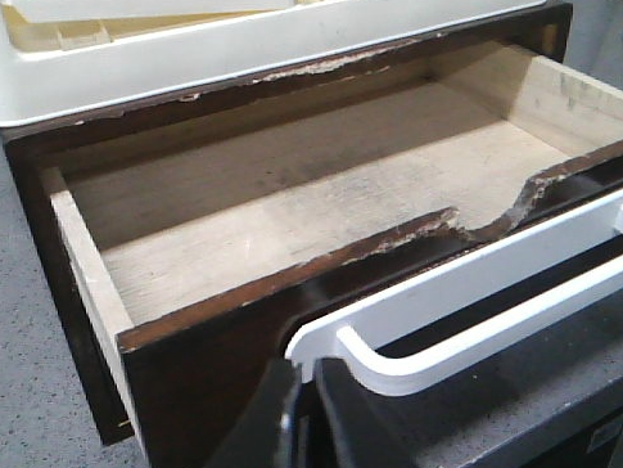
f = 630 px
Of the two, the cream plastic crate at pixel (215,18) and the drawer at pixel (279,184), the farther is the drawer.
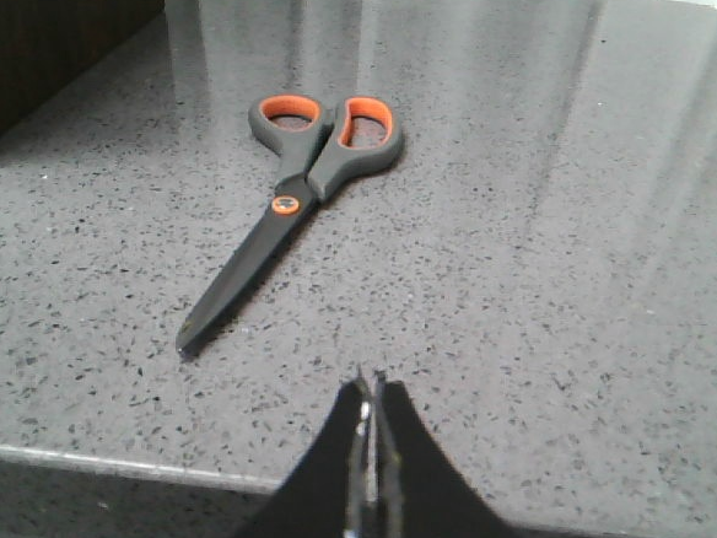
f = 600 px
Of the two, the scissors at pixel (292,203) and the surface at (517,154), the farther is the surface at (517,154).
